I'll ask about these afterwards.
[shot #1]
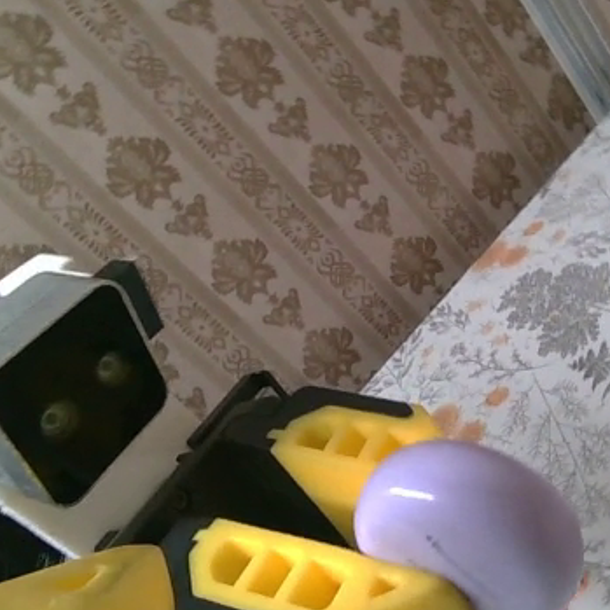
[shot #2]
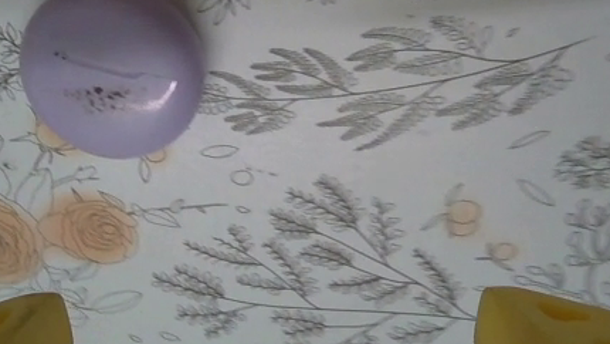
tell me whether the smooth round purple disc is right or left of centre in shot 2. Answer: Left.
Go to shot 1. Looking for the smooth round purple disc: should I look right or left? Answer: Right.
